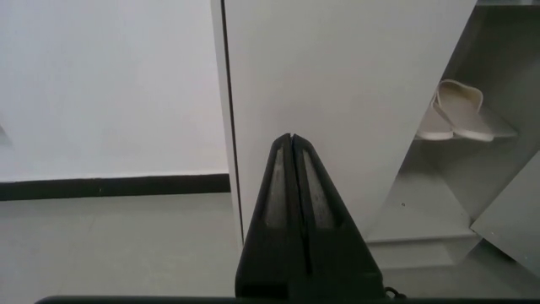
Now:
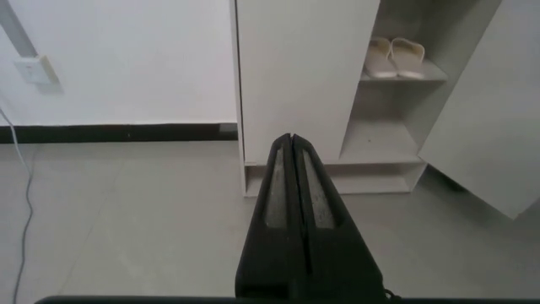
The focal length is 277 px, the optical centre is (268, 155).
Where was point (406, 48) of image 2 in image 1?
[453, 90]
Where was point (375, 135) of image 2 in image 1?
[409, 196]
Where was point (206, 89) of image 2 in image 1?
[192, 137]
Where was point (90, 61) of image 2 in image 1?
[42, 108]
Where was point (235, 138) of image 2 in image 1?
[231, 191]
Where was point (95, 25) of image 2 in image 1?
[43, 65]
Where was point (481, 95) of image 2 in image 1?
out of view
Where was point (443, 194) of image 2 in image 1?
[498, 268]
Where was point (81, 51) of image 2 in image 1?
[28, 96]
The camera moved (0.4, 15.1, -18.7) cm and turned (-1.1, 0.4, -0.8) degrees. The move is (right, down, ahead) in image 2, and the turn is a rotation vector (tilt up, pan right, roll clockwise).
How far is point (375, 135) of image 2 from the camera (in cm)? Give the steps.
In image 1: (409, 196)
Lens distortion: small
With the camera's turn undone = (409, 196) rotated by (1.1, -0.4, 0.8) degrees = (406, 192)
Parallax in y = 192 − 135 = 57 px
Pixels from centre = 192 − 155 = 37 px
Depth = (focal length × move down − pixels from centre × move ahead) ÷ parallax = (277 × 15.1 − 37 × (-18.7)) ÷ 57 = (4182.7 − (-691.9)) ÷ 57 = 4874.6 ÷ 57 = 85.5 cm
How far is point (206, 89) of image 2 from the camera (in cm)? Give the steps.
In image 1: (192, 137)
Lens distortion: small
With the camera's turn undone = (192, 137) rotated by (1.1, -0.4, 0.8) degrees = (190, 131)
Parallax in y = 131 − 89 = 42 px
Pixels from centre = 131 − 155 = -24 px
Depth = (focal length × move down − pixels from centre × move ahead) ÷ parallax = (277 × 15.1 − (-24) × (-18.7)) ÷ 42 = (4182.7 − 448.8) ÷ 42 = 3733.9 ÷ 42 = 88.9 cm
